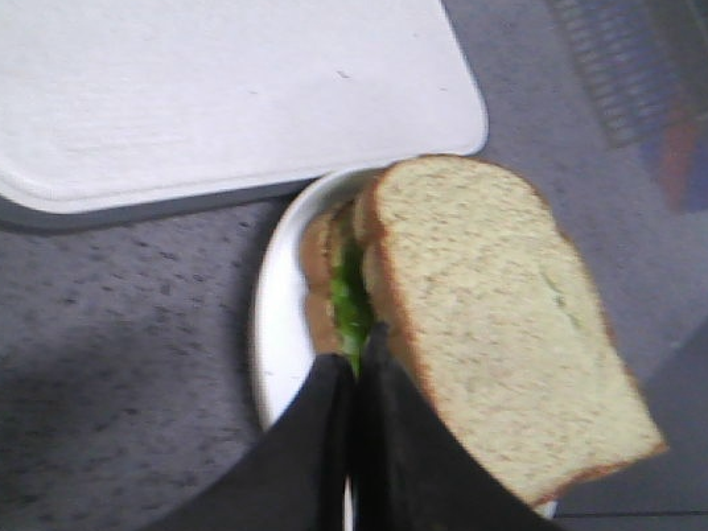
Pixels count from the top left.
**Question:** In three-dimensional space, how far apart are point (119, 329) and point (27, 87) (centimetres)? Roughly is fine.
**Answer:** 9 cm

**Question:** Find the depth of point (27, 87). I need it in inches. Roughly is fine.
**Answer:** 9 in

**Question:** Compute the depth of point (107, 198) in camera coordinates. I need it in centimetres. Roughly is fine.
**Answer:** 22 cm

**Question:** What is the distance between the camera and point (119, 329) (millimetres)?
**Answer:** 221 mm

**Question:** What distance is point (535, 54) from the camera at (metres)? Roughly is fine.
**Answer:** 0.50 m

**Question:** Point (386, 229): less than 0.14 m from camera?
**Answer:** no

